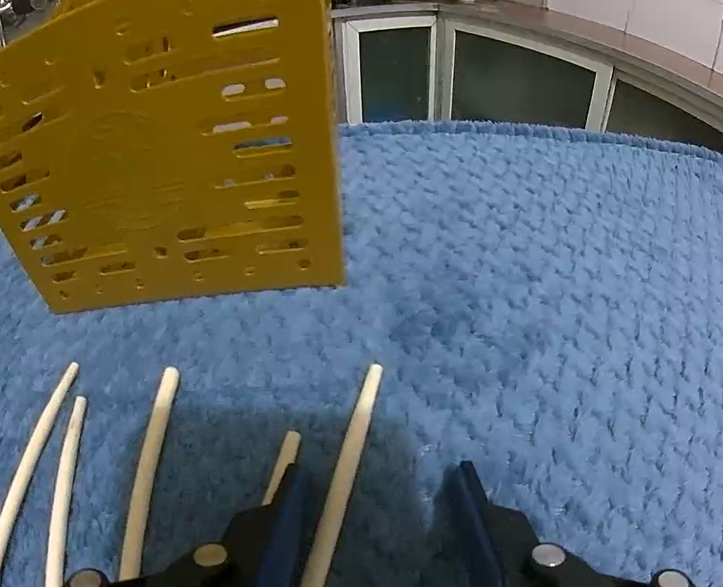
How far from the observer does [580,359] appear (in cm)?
14.7

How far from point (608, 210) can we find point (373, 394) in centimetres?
18.4

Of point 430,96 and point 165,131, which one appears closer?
point 165,131

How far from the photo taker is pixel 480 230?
0.673ft

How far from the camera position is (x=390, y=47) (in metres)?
1.053

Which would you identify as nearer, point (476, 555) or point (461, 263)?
point (476, 555)

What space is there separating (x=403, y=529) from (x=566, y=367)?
8.4cm

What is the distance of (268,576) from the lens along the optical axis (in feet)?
0.216

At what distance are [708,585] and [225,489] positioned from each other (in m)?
0.160

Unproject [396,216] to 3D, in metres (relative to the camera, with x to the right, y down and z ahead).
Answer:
(0.017, -0.039, 0.214)

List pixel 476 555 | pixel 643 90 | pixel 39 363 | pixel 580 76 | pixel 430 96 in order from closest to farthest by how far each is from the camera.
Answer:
pixel 476 555
pixel 39 363
pixel 643 90
pixel 580 76
pixel 430 96

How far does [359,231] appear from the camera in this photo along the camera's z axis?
207 millimetres

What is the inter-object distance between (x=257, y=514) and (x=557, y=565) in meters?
0.062

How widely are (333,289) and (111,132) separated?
10.8 centimetres

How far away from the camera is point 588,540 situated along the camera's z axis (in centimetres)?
9.9

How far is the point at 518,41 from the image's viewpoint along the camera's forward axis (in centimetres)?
88.2

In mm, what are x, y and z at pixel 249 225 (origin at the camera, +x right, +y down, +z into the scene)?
(-42, -26, 158)

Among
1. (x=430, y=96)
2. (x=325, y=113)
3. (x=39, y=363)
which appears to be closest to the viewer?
(x=325, y=113)

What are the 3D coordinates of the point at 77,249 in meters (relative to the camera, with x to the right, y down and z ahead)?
(-0.121, -0.023, 0.158)

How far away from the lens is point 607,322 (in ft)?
0.528

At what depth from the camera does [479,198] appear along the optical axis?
8.93 inches

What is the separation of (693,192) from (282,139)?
0.295 metres

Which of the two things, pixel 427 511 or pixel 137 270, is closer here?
pixel 427 511
